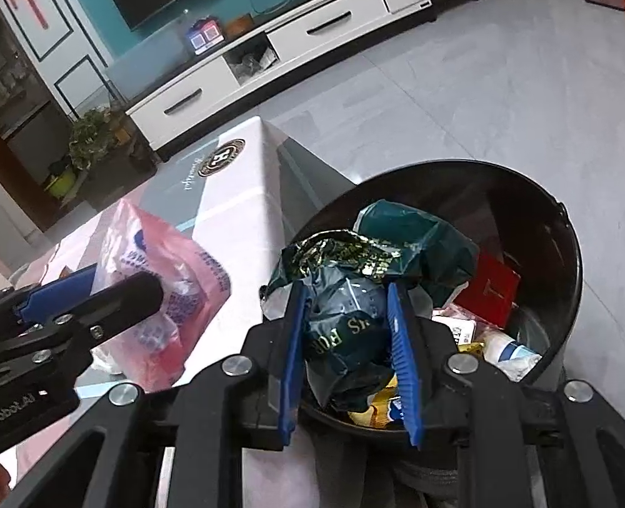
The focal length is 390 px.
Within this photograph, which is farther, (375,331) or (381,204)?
(381,204)

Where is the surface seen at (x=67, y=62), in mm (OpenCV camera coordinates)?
(-1517, -1057, 1752)

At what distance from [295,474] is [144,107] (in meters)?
1.977

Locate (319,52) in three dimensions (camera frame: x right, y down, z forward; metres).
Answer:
(0.020, -0.986, 1.712)

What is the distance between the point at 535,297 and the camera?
32.9 centimetres

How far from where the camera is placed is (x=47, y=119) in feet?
9.906

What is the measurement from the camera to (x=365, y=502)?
0.250 meters

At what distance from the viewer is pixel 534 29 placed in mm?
1179

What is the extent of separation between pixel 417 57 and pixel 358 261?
1607mm

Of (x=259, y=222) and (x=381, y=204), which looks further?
(x=259, y=222)

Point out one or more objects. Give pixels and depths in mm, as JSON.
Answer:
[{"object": "pink bag", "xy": [170, 277], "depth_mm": 164}, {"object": "crumpled dark green wrapper", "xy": [358, 295], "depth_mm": 116}, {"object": "red box", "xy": [495, 286], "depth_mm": 318}, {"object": "bin", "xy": [520, 195], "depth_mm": 252}]

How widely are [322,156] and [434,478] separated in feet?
3.603

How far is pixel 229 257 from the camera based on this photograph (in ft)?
1.200

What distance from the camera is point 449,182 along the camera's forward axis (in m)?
0.302

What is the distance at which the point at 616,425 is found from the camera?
0.051 meters

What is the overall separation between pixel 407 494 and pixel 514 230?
0.972 feet

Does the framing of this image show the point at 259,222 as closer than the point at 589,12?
Yes

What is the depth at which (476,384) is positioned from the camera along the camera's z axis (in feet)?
0.237
